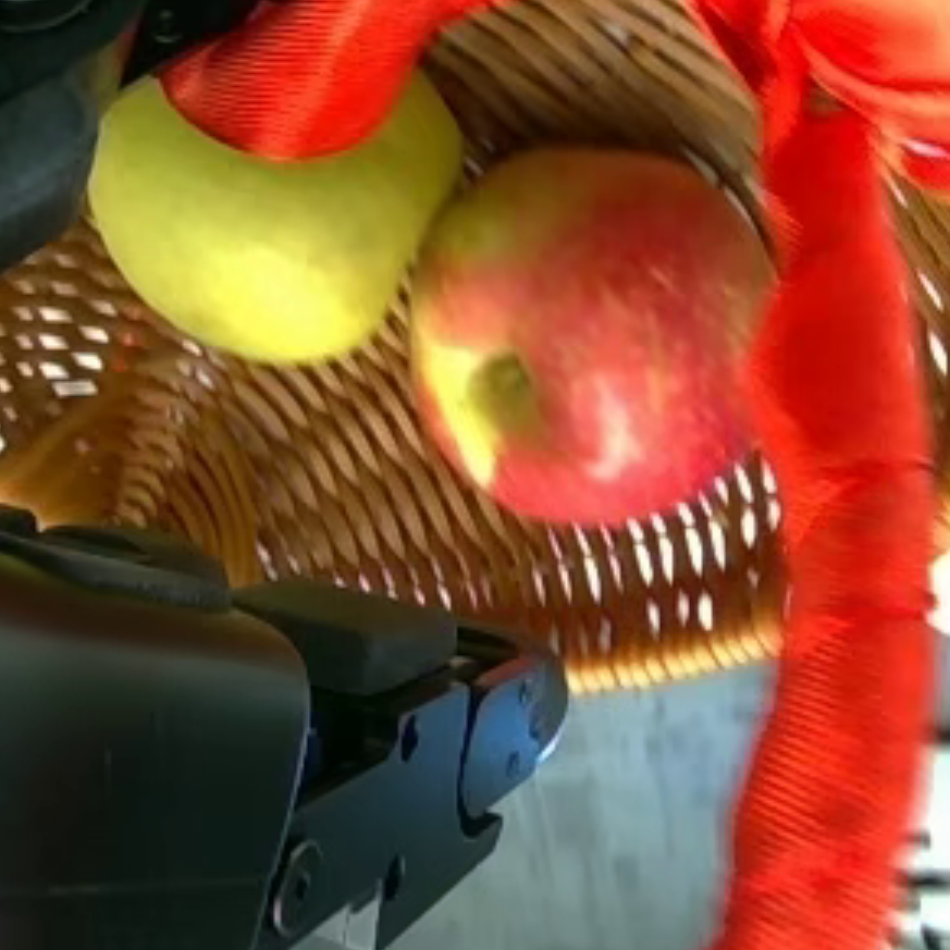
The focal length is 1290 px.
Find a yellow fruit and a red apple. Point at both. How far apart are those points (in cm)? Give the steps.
Yellow fruit: pixel (259, 210), depth ≈ 20.2 cm
Red apple: pixel (582, 331), depth ≈ 19.6 cm
Gap across the image ≈ 5.3 cm
Depth gap = 20.2 - 19.6 = 0.6 cm
Distance = √(gap across the image² + depth gap²) = √(5.3² + 0.6²) = 5.3 cm
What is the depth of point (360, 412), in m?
0.256
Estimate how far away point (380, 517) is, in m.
0.256
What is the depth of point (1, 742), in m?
0.065
